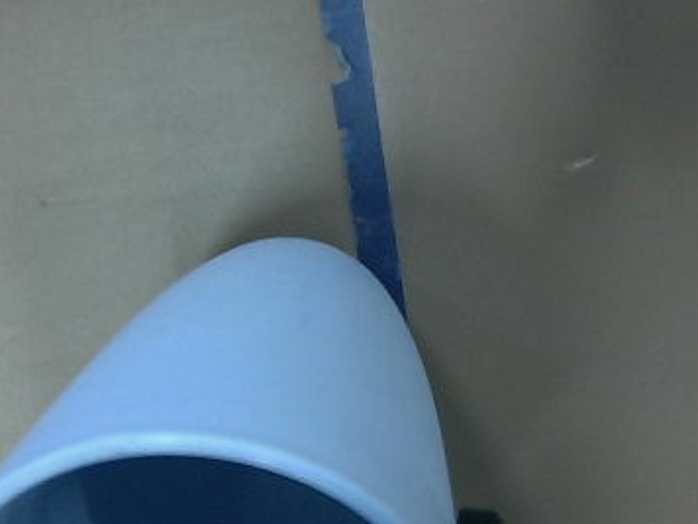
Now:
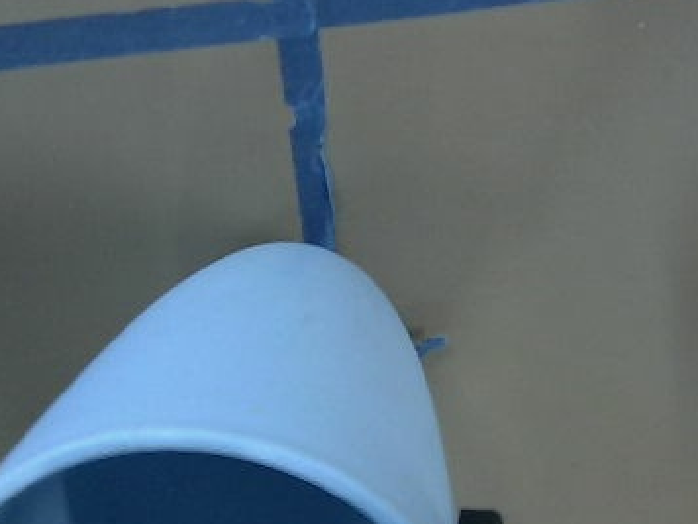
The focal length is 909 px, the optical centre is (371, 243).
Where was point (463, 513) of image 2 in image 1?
on the gripper
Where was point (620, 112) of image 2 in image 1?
out of view
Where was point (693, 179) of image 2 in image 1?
out of view
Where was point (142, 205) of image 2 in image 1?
out of view
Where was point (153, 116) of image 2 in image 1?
out of view
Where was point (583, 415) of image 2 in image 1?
out of view
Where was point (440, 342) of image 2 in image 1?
out of view
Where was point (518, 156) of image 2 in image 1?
out of view
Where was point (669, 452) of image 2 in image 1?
out of view
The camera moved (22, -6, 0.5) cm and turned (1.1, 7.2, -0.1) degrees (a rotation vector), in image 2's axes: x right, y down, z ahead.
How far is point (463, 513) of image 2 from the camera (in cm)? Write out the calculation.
Match in image 1: it moves with the camera, so can't triangulate
Depth ~ 15.7 cm
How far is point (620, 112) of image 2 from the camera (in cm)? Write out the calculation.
Match in image 1: out of view, so can't triangulate
Depth ~ 22.9 cm
